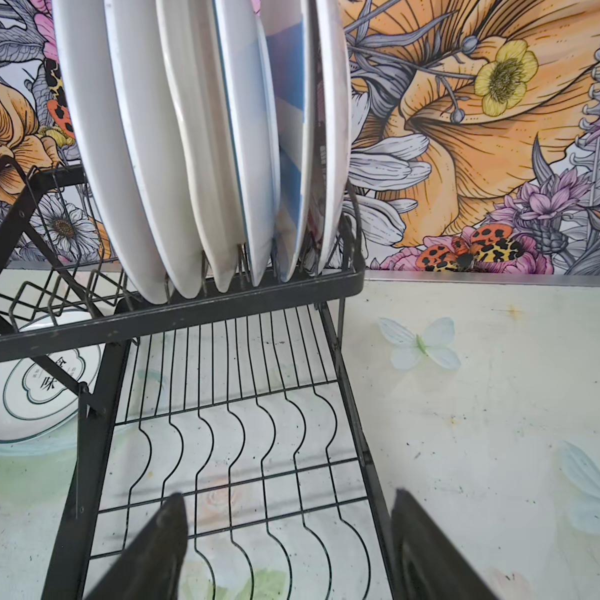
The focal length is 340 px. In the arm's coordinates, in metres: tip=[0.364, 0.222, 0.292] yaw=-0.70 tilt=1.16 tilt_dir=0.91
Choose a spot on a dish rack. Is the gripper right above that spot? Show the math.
Dish rack: at (151, 316)
Spot straight below the gripper: (316, 585)
Offset right in the picture ≈ -0.083 m
Offset up in the picture ≈ 0.108 m
Picture right, in the arm's axes = (cos(yaw), sin(yaw)) = (cos(-0.70), sin(-0.70)) = (0.765, -0.644)
Picture up, in the arm's axes = (-sin(yaw), cos(yaw)) = (0.644, 0.765)
Move = offset right × picture right + offset up × picture up = -0.083 × (0.765, -0.644) + 0.108 × (0.644, 0.765) = (0.006, 0.136) m
Goal = tip + move = (0.364, 0.222) + (0.006, 0.136) = (0.370, 0.358) m
Distance to move = √(0.006² + 0.136²) = 0.136 m
Lined up (within 0.02 m)? 0.136 ≥ 0.02, so no
